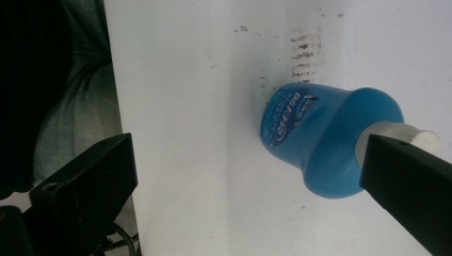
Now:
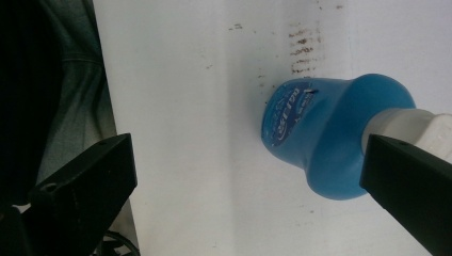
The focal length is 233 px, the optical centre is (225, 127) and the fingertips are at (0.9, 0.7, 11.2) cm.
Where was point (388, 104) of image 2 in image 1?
[381, 117]
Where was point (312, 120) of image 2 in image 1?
[311, 125]
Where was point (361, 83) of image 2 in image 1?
[358, 96]
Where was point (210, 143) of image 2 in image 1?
[210, 140]
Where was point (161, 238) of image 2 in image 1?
[160, 227]
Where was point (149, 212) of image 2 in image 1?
[150, 203]
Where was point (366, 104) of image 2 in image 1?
[361, 115]
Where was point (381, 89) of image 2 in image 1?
[375, 103]
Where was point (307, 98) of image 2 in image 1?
[307, 103]
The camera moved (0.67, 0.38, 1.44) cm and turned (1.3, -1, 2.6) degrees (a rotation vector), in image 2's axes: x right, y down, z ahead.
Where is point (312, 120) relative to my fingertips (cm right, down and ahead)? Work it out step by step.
In image 1: (311, 125)
Lens distortion: small
With the camera's turn undone = (311, 125) rotated by (-1.3, 1, -2.6) degrees = (316, 126)
Shift in y = 126 - 120 = 6 px, too small to triangulate
Depth ~ 17.1 cm
Right of the camera = (x - centre x) * depth / focal length = (312 - 225) * 17.1 / 233 = 6.4 cm
Down from the camera = (y - centre y) * depth / focal length = (120 - 127) * 17.1 / 233 = -0.5 cm
Offset = (right, down, depth) - fingertips = (6.4, -0.5, 17.1) - (0.9, 0.7, 11.2) = (5.5, -1.2, 5.9) cm
Between the fingers? no
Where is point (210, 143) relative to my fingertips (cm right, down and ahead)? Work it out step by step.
In image 1: (210, 140)
Lens distortion: small
With the camera's turn undone = (210, 140) rotated by (-1.3, 1, -2.6) degrees = (215, 146)
Shift in x = 215 - 210 = 5 px, too small to triangulate
Depth ~ 29.6 cm
Right of the camera = (x - centre x) * depth / focal length = (210 - 225) * 29.6 / 233 = -1.9 cm
Down from the camera = (y - centre y) * depth / focal length = (143 - 127) * 29.6 / 233 = 2.0 cm
Offset = (right, down, depth) - fingertips = (-1.9, 2.0, 29.6) - (0.9, 0.7, 11.2) = (-2.8, 1.3, 18.4) cm
Between the fingers? no
